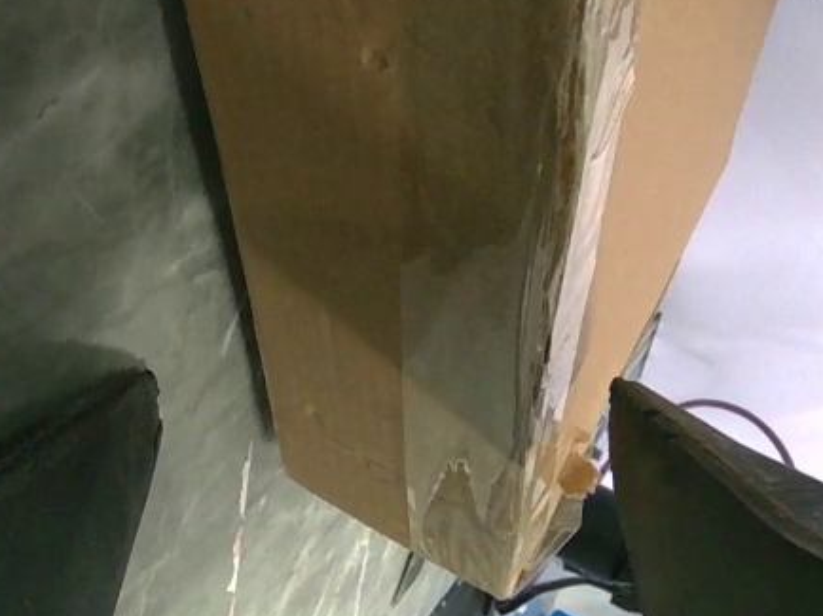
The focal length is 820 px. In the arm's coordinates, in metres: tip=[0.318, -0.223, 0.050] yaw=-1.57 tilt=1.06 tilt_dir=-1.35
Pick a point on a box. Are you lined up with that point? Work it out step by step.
Box: pixel (478, 0)
Spot straight below the gripper: (379, 391)
Error right in the picture ~ -0.001 m
Error up in the picture ~ 0.075 m
Picture right, in the arm's axes = (cos(yaw), sin(yaw)) = (cos(-1.57), sin(-1.57)) = (0.001, -1.000)
Picture up, in the arm's axes = (-sin(yaw), cos(yaw)) = (1.000, 0.001)
Move = error right * picture right + error up * picture up = -0.001 * (0.001, -1.000) + 0.075 * (1.000, 0.001) = (0.075, 0.001) m
New position = tip + move = (0.318, -0.223) + (0.075, 0.001) = (0.393, -0.222) m
Length of the move = sqrt(0.075**2 + 0.001**2) = 0.075 m
Lined up (within 0.02 m)? 0.075 >= 0.02, so no
